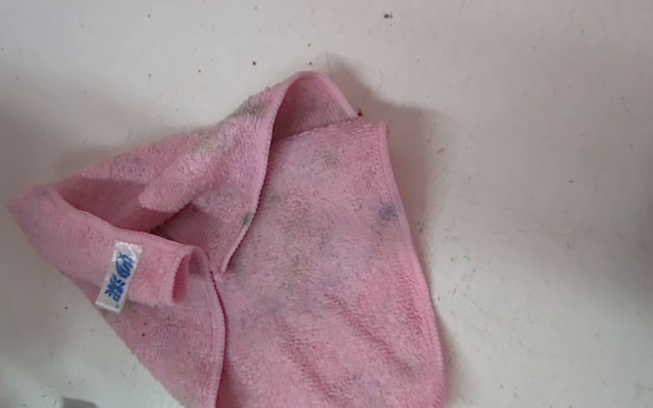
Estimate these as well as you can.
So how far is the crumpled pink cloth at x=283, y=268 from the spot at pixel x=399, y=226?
approx. 6 cm
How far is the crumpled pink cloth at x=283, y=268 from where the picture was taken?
approx. 26 cm
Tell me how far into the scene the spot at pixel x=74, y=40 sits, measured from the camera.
approx. 35 cm
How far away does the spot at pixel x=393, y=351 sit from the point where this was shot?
approx. 24 cm
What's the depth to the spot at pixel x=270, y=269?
approx. 26 cm
